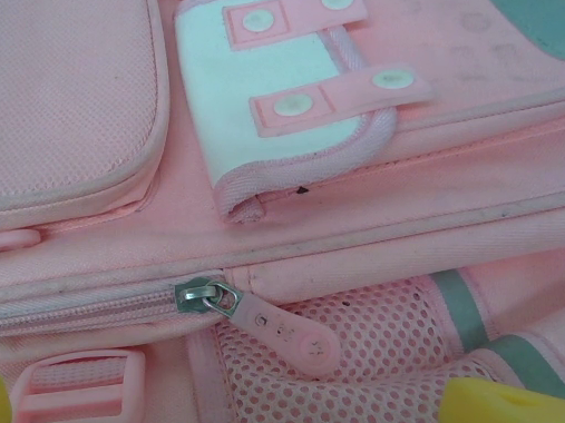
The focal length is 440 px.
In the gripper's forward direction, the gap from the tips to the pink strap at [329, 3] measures 0.136 m.
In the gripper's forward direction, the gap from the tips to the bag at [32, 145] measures 0.077 m.
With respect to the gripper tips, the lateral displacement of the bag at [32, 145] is 0.065 m left.
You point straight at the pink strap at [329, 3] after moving 0.043 m right and 0.078 m up.
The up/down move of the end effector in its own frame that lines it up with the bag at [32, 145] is 0.033 m up.
